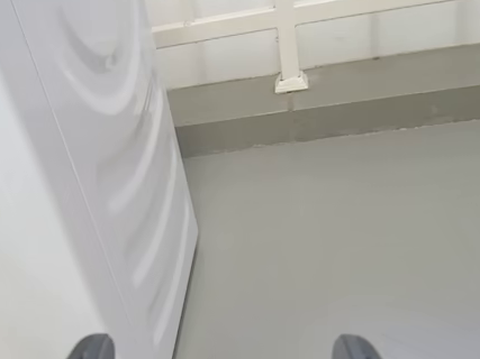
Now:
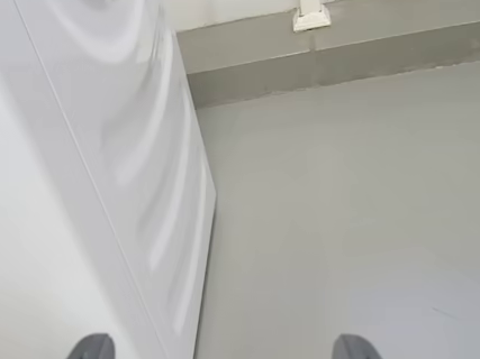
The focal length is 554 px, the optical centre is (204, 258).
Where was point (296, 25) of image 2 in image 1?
[277, 87]
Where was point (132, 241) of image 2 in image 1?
[118, 260]
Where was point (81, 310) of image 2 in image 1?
[75, 317]
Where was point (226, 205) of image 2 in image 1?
[207, 242]
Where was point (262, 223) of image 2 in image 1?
[238, 259]
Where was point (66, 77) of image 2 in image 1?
[71, 124]
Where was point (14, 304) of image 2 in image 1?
[15, 307]
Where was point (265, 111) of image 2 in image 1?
[248, 161]
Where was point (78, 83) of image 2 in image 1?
[80, 128]
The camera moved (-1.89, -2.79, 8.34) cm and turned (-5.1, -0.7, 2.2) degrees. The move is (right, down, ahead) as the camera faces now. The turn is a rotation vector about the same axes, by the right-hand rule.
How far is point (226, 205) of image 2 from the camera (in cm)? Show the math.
In image 1: (207, 242)
Lens distortion: small
Corrected for the turn = (207, 242) rotated by (5.1, 0.7, -2.2) degrees = (212, 192)
Shift in x = 212 - 226 = -14 px
Pixels from centre = 212 - 204 = 8 px
Depth = (focal length · move right - pixels from centre · move ahead) / shift = (554 · (-1.89) - 8 · 8.34) / (-14) = (-1047.06 - 66.72) / (-14) = -1113.78 / (-14) = 79.6 cm
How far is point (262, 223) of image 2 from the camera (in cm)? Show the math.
In image 1: (238, 259)
Lens distortion: small
Corrected for the turn = (238, 259) rotated by (5.1, 0.7, -2.2) degrees = (244, 208)
Shift in x = 244 - 262 = -18 px
Pixels from centre = 244 - 204 = 40 px
Depth = (focal length · move right - pixels from centre · move ahead) / shift = (554 · (-1.89) - 40 · 8.34) / (-18) = (-1047.06 - 333.6) / (-18) = -1380.66 / (-18) = 76.7 cm
